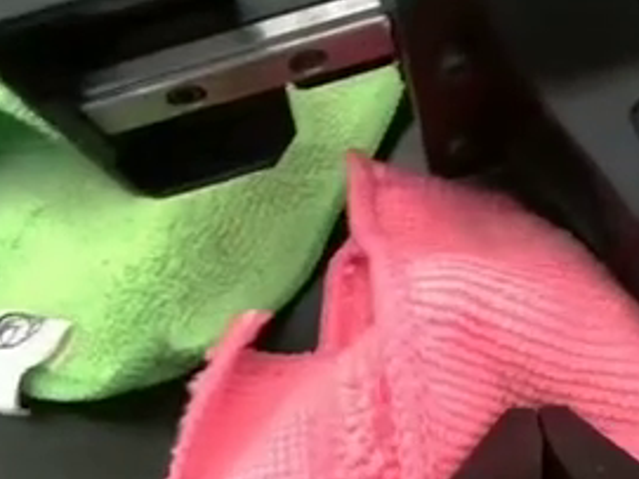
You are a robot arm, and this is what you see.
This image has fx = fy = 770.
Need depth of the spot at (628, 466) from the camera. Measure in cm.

approx. 7.6 cm

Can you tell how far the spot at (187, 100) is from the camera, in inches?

approx. 5.2 in

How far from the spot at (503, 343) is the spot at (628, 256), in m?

approx. 0.025 m

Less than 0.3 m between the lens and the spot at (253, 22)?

yes

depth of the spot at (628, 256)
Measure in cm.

approx. 10.7 cm

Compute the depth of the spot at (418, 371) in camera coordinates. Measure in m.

approx. 0.100 m

